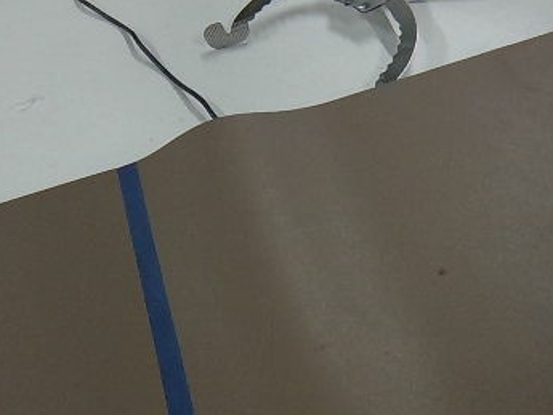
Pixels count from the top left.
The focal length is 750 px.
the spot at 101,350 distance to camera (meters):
0.318
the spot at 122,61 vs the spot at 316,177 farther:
spot at 122,61
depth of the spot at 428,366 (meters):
0.288
